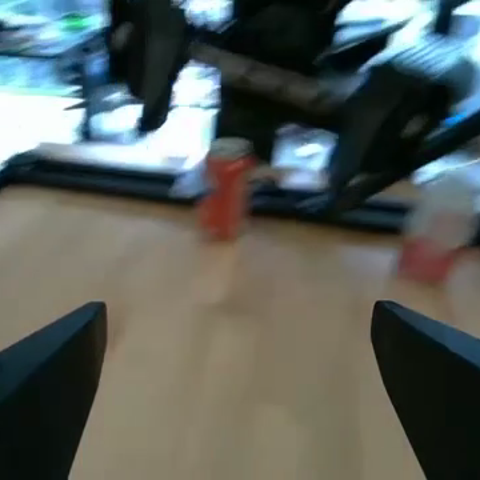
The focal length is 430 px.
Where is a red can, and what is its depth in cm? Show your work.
Location: (230, 162)
Endpoints: (208, 186), (249, 191)
Size in the image = √((249 − 208)² + (191 − 186)²) = 41 px
Actual size ≈ 5.3 cm
Distance = focal length × actual size / size in the image = 430 × 5.3 / 41 = 55.6 cm
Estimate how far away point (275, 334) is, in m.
0.446
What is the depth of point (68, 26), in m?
2.132
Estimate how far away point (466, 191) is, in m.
0.450
